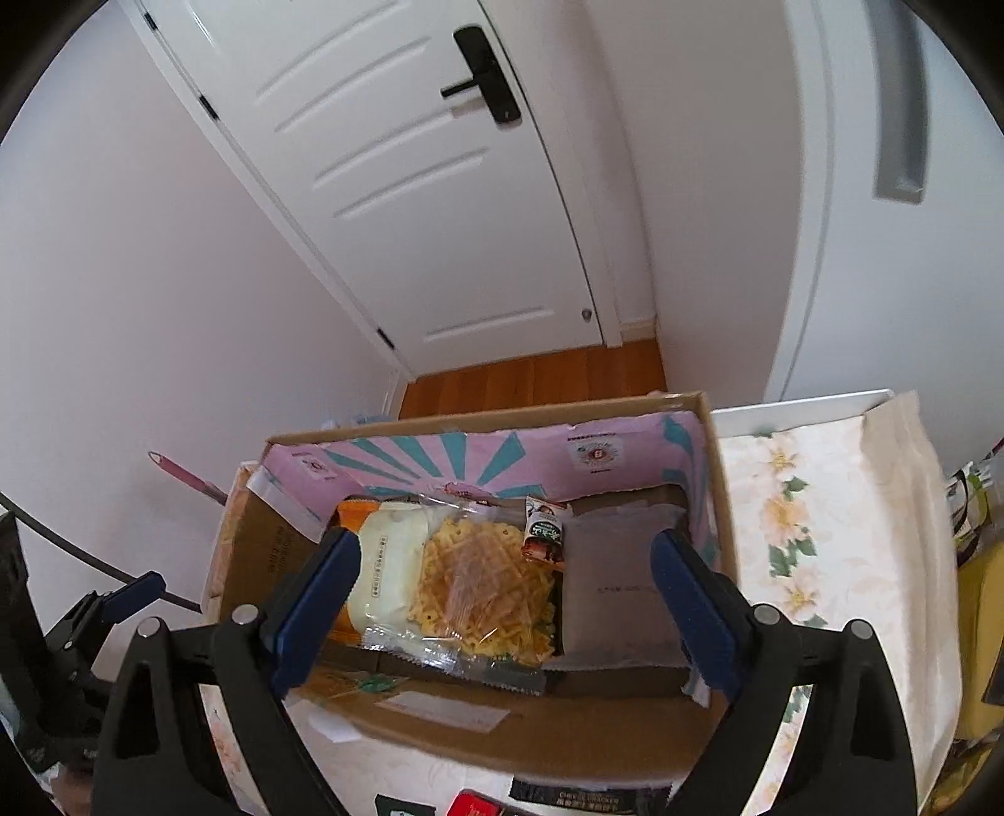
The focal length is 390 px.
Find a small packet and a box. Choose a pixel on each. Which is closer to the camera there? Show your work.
Small packet: at (545, 520), depth: about 23.5 cm
Box: at (622, 726), depth: about 13.0 cm
Comparison: 13.0 < 23.5
Closer: box
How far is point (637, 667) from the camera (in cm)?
17.5
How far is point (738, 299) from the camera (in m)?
0.274
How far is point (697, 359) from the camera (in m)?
0.551
